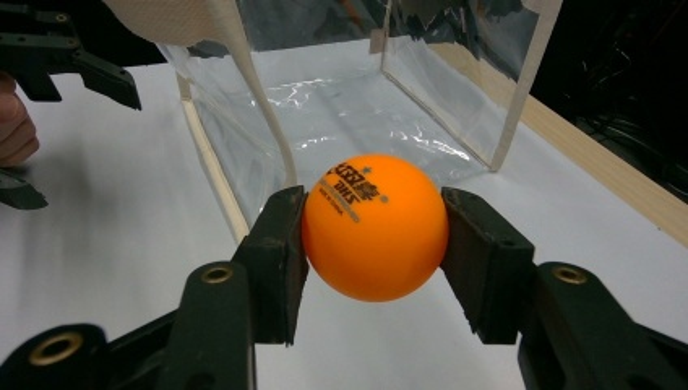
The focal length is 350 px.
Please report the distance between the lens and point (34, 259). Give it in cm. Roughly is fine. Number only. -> 23
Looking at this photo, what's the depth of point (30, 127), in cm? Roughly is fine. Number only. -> 25
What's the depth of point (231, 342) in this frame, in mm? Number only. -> 52
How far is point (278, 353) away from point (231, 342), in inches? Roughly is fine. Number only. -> 7
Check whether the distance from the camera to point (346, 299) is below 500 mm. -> Yes.
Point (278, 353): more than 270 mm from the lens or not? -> No.
